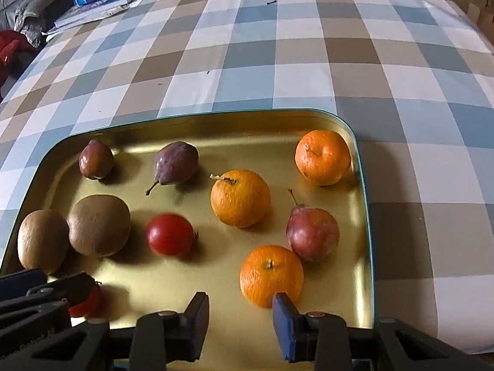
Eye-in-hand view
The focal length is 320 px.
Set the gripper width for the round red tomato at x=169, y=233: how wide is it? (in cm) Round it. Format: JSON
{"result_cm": 4}
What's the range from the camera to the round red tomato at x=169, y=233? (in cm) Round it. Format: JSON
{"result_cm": 23}
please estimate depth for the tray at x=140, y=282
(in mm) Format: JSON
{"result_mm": 244}
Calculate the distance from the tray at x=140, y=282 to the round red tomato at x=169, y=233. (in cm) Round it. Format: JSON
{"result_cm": 5}
